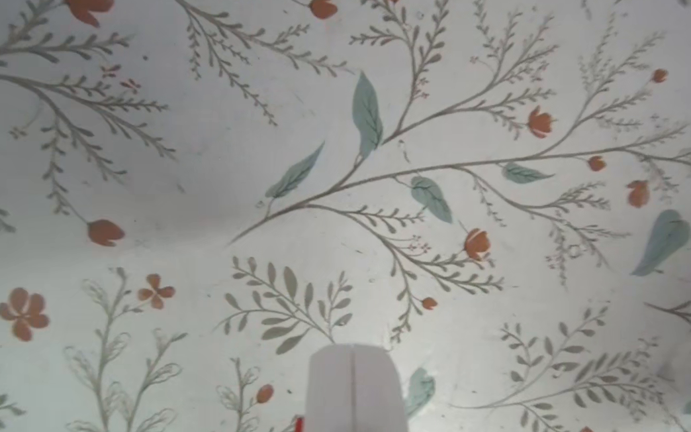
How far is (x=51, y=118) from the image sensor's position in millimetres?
161

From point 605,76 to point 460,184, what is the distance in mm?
77

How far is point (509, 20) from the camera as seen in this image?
0.19m

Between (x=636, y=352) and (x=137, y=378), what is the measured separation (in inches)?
8.57

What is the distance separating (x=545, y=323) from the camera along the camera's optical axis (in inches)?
7.54

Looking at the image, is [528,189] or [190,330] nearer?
[190,330]

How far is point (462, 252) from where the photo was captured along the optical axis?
0.18m

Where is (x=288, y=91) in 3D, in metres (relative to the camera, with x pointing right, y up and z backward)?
(-0.021, 0.043, -0.173)

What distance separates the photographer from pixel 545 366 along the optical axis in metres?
0.19

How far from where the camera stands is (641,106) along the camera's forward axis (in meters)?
0.20

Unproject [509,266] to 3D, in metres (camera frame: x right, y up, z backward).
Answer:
(0.070, -0.021, -0.189)

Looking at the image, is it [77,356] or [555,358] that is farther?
[555,358]

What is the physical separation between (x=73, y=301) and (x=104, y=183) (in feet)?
0.14

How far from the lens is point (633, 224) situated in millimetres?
197

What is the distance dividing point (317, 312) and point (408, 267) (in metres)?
0.04

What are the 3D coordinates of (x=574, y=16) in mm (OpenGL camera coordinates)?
(94, 75, -191)

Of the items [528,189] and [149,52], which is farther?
[528,189]

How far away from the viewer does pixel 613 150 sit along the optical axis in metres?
0.20

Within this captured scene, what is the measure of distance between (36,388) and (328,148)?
0.449 ft

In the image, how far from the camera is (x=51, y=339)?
16.1 cm

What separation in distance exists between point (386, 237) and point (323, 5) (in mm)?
85
